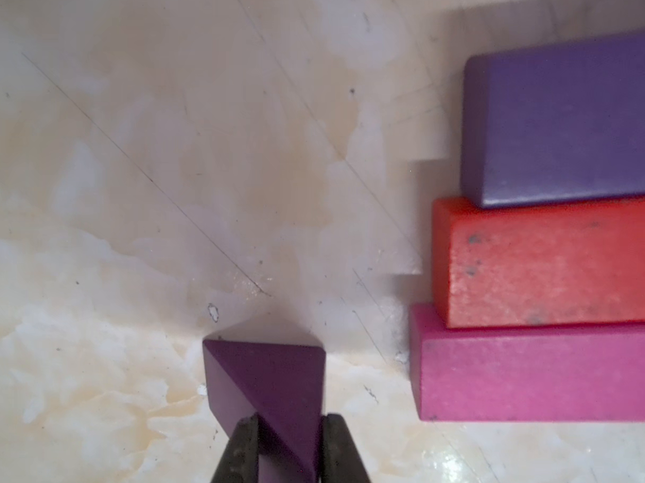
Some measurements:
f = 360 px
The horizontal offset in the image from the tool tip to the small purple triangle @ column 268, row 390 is 4mm to the left.
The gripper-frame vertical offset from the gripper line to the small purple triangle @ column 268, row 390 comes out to 7mm up.
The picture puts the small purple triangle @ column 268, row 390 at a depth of 100mm.
